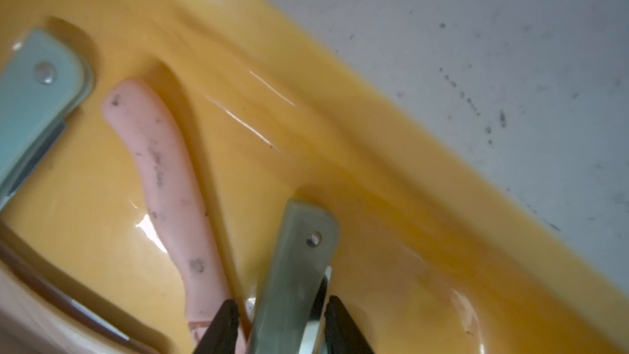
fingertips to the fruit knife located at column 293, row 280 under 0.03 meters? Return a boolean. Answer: true
